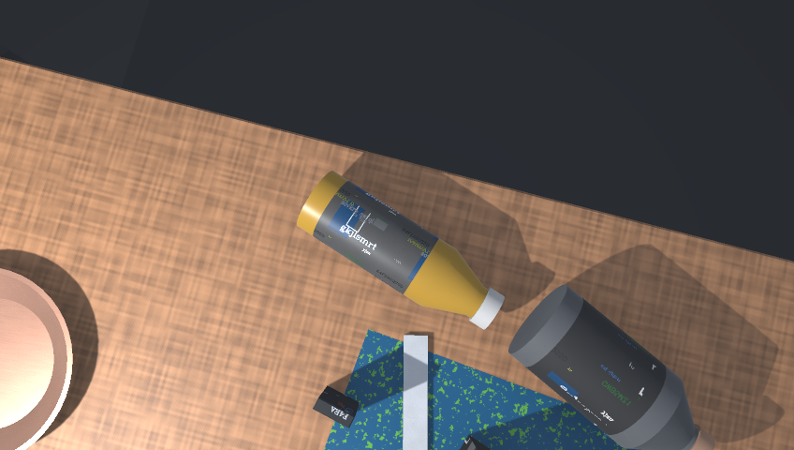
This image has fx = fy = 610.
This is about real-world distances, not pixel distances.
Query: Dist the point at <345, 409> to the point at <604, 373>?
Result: 18.2 centimeters
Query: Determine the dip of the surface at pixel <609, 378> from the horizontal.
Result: 8°
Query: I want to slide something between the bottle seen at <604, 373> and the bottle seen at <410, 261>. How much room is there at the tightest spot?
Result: 2.5 centimeters
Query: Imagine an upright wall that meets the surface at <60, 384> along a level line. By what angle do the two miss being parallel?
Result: 49°
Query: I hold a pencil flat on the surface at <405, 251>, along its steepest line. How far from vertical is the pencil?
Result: 88°
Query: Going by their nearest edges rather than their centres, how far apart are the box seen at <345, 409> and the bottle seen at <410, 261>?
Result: 9.0 centimeters
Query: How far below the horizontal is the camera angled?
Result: 83°
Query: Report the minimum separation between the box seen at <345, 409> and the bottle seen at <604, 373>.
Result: 12.1 centimeters
